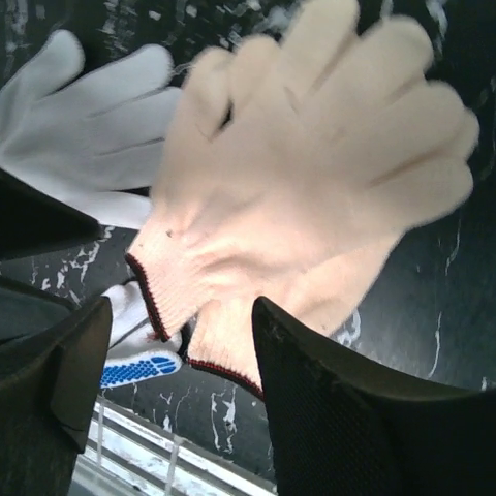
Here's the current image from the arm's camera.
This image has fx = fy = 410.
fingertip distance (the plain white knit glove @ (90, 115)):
193 millimeters.
